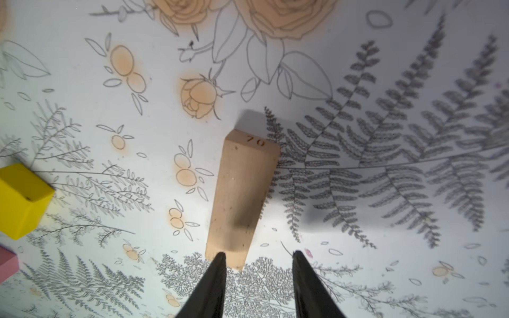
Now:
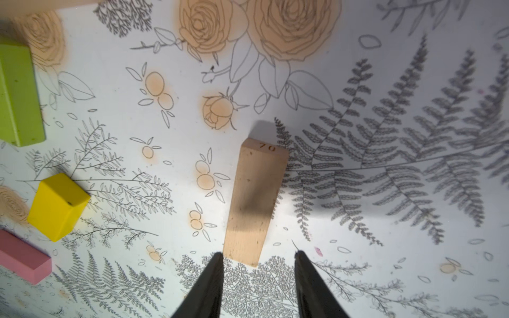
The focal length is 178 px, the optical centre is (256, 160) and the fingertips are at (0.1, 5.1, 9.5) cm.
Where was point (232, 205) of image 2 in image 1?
[215, 204]
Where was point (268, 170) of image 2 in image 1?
[256, 167]
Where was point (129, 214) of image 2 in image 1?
[101, 211]
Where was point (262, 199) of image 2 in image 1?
[248, 199]
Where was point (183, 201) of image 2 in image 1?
[161, 198]
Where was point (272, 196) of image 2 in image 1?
[260, 196]
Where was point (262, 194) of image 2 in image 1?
[249, 194]
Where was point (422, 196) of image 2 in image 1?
[421, 199]
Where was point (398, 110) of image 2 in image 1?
[405, 103]
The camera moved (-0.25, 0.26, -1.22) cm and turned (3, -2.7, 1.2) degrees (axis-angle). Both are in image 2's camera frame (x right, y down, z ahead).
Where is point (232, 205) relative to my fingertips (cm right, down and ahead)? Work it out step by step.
Same point in image 1: (215, 204)
Lens distortion: small
With the camera's turn undone = (215, 204) rotated by (-3, 2.7, -1.2) degrees = (224, 214)
Shift in y = 214 − 205 = 9 px, too small to triangulate
Depth ≈ 10.6 cm
Right of the camera ≈ -1.5 cm
Down from the camera ≈ 2.5 cm
From the fingertips = (right, down, depth) − fingertips = (-1.5, 2.5, 10.6) − (0.1, 5.1, 9.5) = (-1.6, -2.6, 1.1) cm
Would the fingertips close on that exact spot? no
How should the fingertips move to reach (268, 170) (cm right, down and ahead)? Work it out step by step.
Same point in image 1: (256, 167)
Lens distortion: small
With the camera's turn undone = (256, 167) rotated by (-3, 2.7, -1.2) degrees = (265, 176)
Shift in y = 176 − 170 = 6 px, too small to triangulate
Depth ≈ 9.5 cm
Right of the camera = (x − centre x) × depth / focal length = (268 − 256) × 9.5 / 178 = 0.6 cm
Down from the camera = (y − centre y) × depth / focal length = (170 − 160) × 9.5 / 178 = 0.5 cm
From the fingertips = (right, down, depth) − fingertips = (0.6, 0.5, 9.5) − (0.1, 5.1, 9.5) = (0.5, -4.6, 0.0) cm
Would the fingertips close on that exact spot? no
